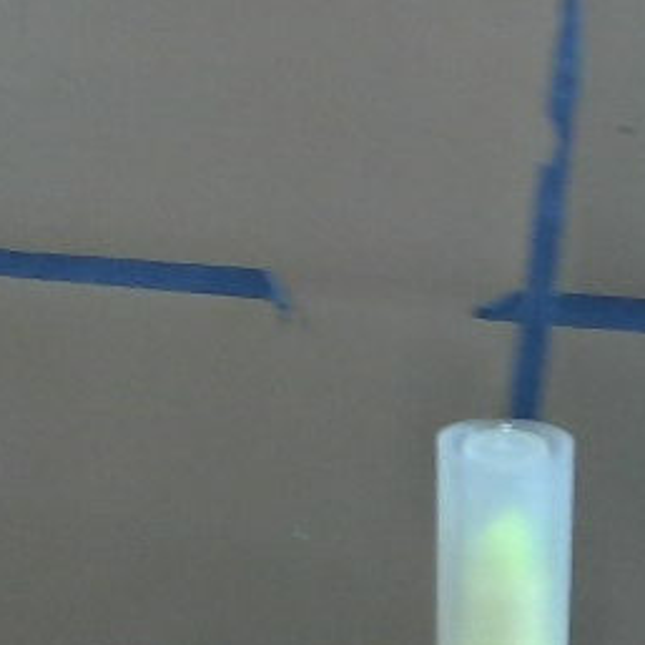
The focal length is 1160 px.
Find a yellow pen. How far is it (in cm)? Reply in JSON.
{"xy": [505, 473], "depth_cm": 13.6}
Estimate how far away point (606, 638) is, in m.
0.307
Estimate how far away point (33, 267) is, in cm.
41.4
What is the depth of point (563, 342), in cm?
33.8
